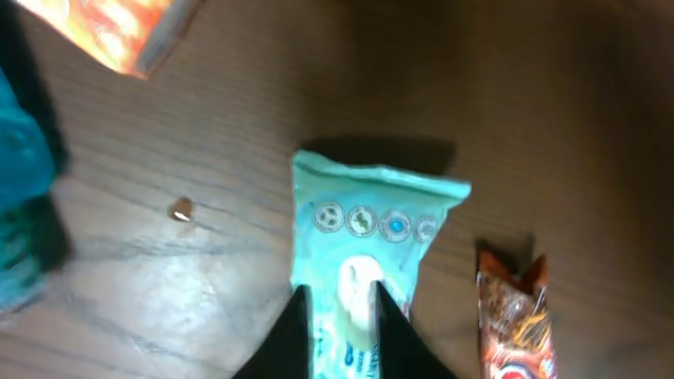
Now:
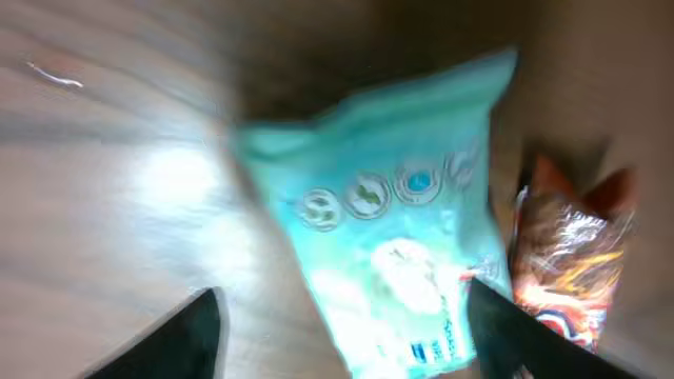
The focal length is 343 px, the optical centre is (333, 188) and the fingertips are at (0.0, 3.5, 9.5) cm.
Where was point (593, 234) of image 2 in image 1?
[522, 303]
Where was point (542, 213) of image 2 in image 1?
[491, 289]
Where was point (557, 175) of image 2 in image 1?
[495, 262]
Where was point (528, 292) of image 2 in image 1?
[493, 348]
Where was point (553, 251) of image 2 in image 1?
[501, 316]
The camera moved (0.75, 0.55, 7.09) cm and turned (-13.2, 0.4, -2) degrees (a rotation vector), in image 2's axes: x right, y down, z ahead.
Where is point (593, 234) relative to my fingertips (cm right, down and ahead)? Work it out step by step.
Same point in image 1: (522, 303)
Lens distortion: small
Without the rotation = (522, 303) rotated by (13.2, -0.4, 2) degrees = (507, 226)
Disparity in x = 507 - 593 = -86 px
Pixels from centre = 507 - 333 = 174 px
Depth = (focal length * move right - pixels from centre * move ahead) / disparity = (343 * 0.75 - 174 * 7.09) / (-86) = (257.25 - 1233.66) / (-86) = -976.41 / (-86) = 11.4 cm
Right of the camera = (x - centre x) * depth / focal length = (593 - 333) * 11.4 / 343 = 8.6 cm
Down from the camera = (y - centre y) * depth / focal length = (234 - 188) * 11.4 / 343 = 1.5 cm
From the fingertips = (right, down, depth) - fingertips = (8.6, 1.5, 11.4) - (0.0, 3.5, 9.5) = (8.6, -2.0, 1.9) cm
Between the fingers? no
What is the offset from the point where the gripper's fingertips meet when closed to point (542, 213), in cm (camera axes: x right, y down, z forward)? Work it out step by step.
Same point in image 1: (491, 289)
Lens distortion: small
Without the rotation = (491, 289) rotated by (13.2, -0.4, 2) degrees = (480, 212)
Disparity in x = 480 - 542 = -62 px
Pixels from centre = 480 - 333 = 147 px
Depth = (focal length * move right - pixels from centre * move ahead) / disparity = (343 * 0.75 - 147 * 7.09) / (-62) = (257.25 - 1042.23) / (-62) = -784.98 / (-62) = 12.7 cm
Right of the camera = (x - centre x) * depth / focal length = (542 - 333) * 12.7 / 343 = 7.7 cm
Down from the camera = (y - centre y) * depth / focal length = (213 - 188) * 12.7 / 343 = 0.9 cm
From the fingertips = (right, down, depth) - fingertips = (7.7, 0.9, 12.7) - (0.0, 3.5, 9.5) = (7.7, -2.6, 3.2) cm
Between the fingers? no
